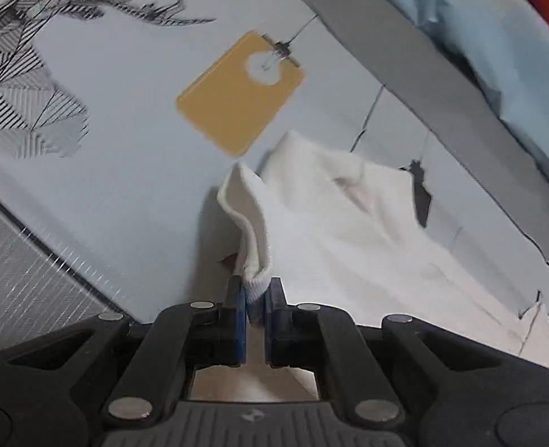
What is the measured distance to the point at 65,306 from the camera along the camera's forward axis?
198mm

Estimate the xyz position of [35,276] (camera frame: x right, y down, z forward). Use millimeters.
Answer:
(-124, 30, 194)

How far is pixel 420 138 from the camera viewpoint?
40.4 centimetres

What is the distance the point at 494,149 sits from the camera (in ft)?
1.589

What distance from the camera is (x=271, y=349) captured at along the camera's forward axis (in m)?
0.106

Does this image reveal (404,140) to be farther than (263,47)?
Yes

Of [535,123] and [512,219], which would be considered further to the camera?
[535,123]

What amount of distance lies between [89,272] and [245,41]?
221mm

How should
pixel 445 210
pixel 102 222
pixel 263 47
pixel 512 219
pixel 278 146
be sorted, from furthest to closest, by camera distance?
pixel 512 219
pixel 445 210
pixel 263 47
pixel 278 146
pixel 102 222

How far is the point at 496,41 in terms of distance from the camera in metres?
0.489

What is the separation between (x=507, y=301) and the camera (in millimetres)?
398

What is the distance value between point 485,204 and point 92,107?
0.401 meters

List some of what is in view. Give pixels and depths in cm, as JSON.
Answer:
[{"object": "pale printed bed sheet", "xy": [132, 123], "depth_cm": 25.0}, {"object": "small white knit garment", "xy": [346, 214], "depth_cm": 27.5}]

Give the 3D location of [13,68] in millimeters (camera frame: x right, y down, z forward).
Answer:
(-166, -95, 216)

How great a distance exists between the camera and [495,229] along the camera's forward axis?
42.5 centimetres

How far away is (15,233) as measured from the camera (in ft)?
0.639

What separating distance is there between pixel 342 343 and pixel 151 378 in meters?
0.041

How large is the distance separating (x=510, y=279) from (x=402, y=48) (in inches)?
11.55
